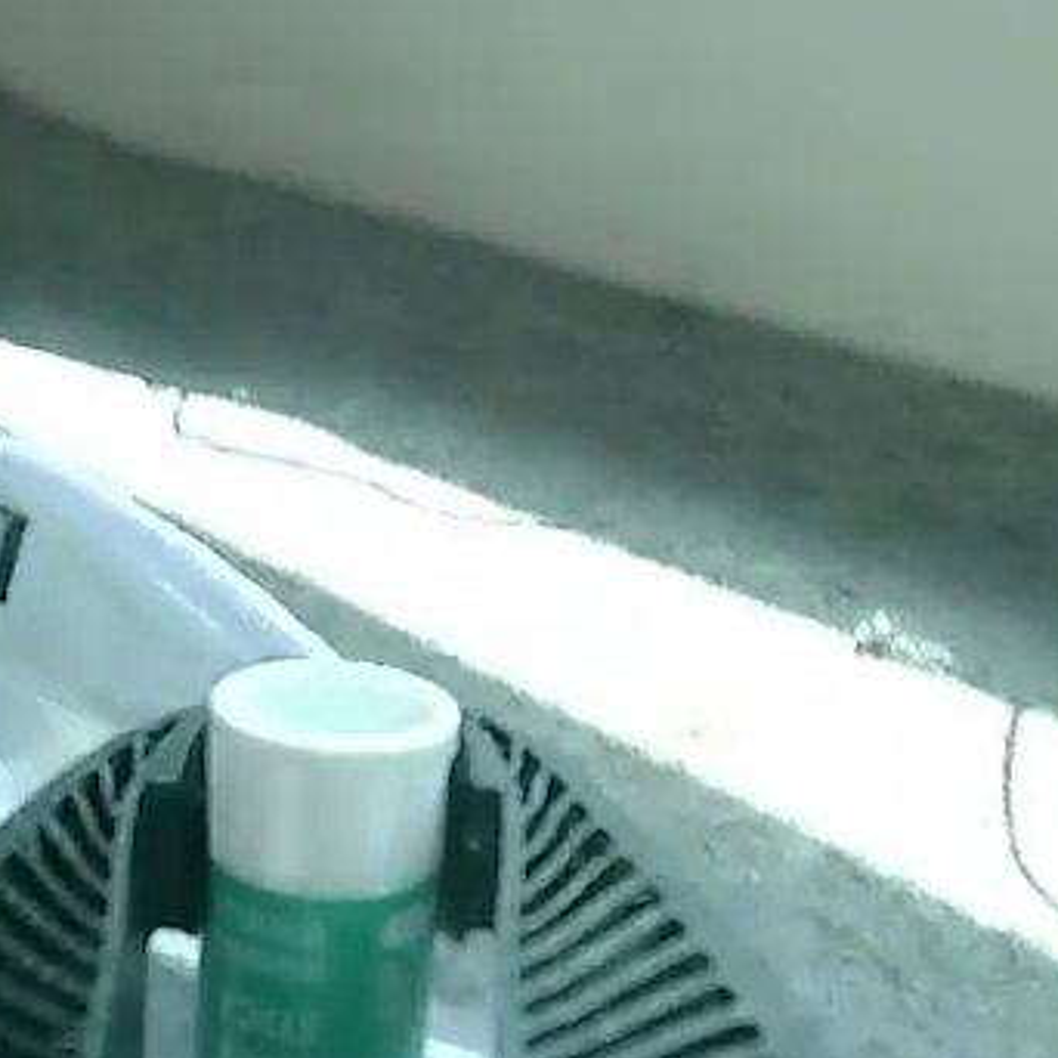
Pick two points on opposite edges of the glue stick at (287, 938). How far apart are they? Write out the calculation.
Real size ≈ 1.9 cm
Endpoints: (202, 936), (430, 944)
Size in pixels = √((430 - 202)² + (944 - 936)²) = 228 px
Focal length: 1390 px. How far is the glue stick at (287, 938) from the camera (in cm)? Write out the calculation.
Depth = focal length × real size / size in pixels = 1390 × 1.9 / 228 = 11.6 cm
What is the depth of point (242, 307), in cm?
58.0
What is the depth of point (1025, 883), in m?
0.357
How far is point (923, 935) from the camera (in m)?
0.348
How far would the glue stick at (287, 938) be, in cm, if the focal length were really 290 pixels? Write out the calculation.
Depth = focal length × real size / size in pixels = 290 × 1.9 / 228 = 2.4 cm
